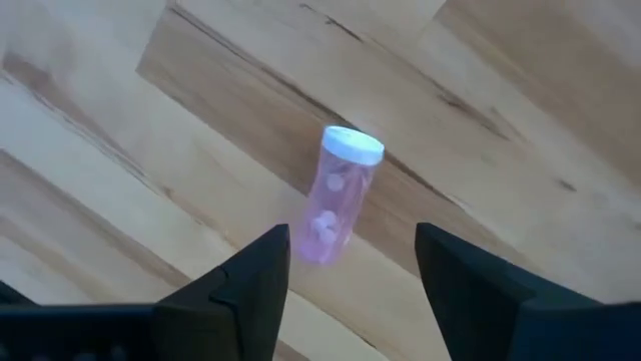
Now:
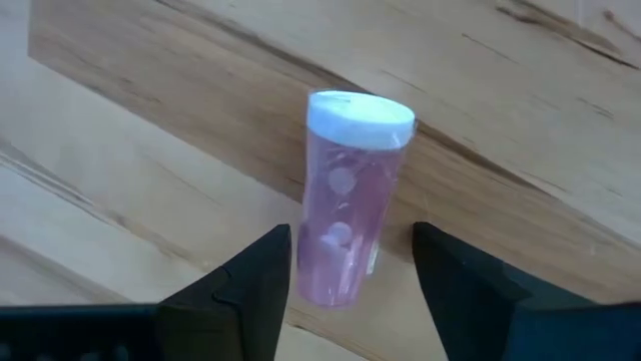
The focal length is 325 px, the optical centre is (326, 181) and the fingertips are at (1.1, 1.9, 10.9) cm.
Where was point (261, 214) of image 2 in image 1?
[275, 200]
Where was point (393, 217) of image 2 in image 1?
[364, 211]
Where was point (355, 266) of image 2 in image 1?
[336, 242]
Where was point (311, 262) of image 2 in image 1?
[308, 234]
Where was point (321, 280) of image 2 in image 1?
[312, 247]
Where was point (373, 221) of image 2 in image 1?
[351, 213]
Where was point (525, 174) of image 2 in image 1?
[447, 193]
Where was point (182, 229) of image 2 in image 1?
[215, 205]
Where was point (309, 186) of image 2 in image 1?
[313, 182]
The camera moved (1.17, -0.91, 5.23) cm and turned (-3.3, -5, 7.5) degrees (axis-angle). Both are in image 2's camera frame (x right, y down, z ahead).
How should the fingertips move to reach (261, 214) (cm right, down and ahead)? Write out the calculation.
Same point in image 1: (275, 200)
Lens distortion: small
Without the rotation = (275, 200) rotated by (3.3, 5, -7.5) degrees = (305, 186)
Shift in x = 305 - 261 = 44 px
Pixels from centre = 305 - 326 = -21 px
Depth = (focal length * move right - pixels from centre * move ahead) / shift = (325 * 1.17 - (-21) * 5.23) / 44 = (380.25 - (-109.83)) / 44 = 490.08 / 44 = 11.1 cm
Right of the camera = (x - centre x) * depth / focal length = (261 - 326) * 11.1 / 325 = -2.2 cm
Down from the camera = (y - centre y) * depth / focal length = (214 - 181) * 11.1 / 325 = 1.1 cm
From the fingertips = (right, down, depth) - fingertips = (-2.2, 1.1, 11.1) - (1.1, 1.9, 10.9) = (-3.3, -0.8, 0.2) cm
Would closing now pinch that exact spot? maybe
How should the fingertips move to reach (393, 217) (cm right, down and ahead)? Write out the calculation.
Same point in image 1: (364, 211)
Lens distortion: small
Without the rotation = (364, 211) rotated by (3.3, 5, -7.5) degrees = (395, 185)
Shift in y = 185 - 217 = -32 px
Pixels from centre = 185 - 181 = 4 px
Depth = (focal length * move down - pixels from centre * move ahead) / shift = (325 * (-0.91) - 4 * 5.23) / (-32) = (-295.75 - 20.92) / (-32) = -316.67 / (-32) = 9.9 cm
Right of the camera = (x - centre x) * depth / focal length = (393 - 326) * 9.9 / 325 = 2.0 cm
Down from the camera = (y - centre y) * depth / focal length = (217 - 181) * 9.9 / 325 = 1.1 cm
From the fingertips = (right, down, depth) - fingertips = (2.0, 1.1, 9.9) - (1.1, 1.9, 10.9) = (0.9, -0.8, -1.0) cm
Would closing now pinch that exact spot? maybe
